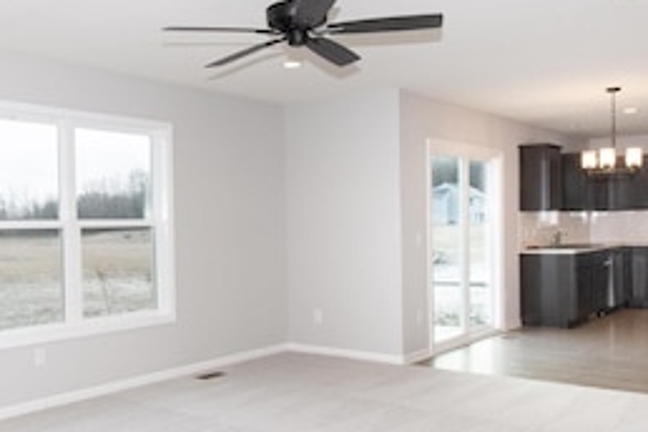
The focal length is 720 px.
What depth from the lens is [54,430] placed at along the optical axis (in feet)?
14.6

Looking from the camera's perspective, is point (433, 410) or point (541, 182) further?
point (541, 182)

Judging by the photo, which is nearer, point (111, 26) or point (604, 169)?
point (111, 26)

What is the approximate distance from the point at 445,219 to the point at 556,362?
1898mm

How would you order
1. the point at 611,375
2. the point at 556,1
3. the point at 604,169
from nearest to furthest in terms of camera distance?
the point at 556,1, the point at 611,375, the point at 604,169

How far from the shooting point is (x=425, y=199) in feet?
24.0

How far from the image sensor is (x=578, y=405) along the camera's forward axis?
527cm

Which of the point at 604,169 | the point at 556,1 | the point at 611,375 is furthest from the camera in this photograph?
the point at 604,169

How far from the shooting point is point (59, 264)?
5.28 meters

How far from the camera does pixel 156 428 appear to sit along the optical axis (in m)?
4.54

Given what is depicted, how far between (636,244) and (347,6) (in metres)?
8.38

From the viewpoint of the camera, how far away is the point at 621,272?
35.8ft

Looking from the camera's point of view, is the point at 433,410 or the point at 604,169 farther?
the point at 604,169

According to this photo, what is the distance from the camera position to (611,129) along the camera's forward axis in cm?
1030

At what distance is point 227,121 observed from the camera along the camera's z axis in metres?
6.80

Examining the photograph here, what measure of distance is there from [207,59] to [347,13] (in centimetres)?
142

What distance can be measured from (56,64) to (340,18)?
2215 millimetres

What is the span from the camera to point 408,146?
6.99m

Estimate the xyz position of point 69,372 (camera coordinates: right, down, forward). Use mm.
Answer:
(-1936, 1188, 5221)

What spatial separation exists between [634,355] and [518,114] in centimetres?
302

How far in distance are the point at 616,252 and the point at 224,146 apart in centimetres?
653

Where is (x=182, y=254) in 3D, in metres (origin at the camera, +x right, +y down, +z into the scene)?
(-1.27, 0.35, 6.22)

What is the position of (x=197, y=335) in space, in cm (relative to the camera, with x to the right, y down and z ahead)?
(-116, 108, 637)
